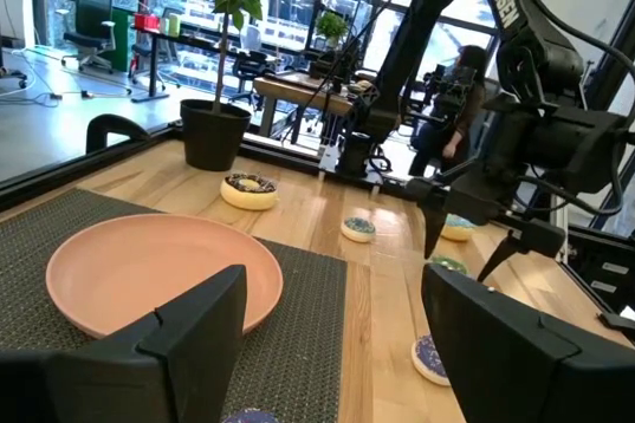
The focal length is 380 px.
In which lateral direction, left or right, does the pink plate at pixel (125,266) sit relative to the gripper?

left

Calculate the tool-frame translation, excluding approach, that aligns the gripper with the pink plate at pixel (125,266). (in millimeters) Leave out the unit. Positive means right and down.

-175, 108

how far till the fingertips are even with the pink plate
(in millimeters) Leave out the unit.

220

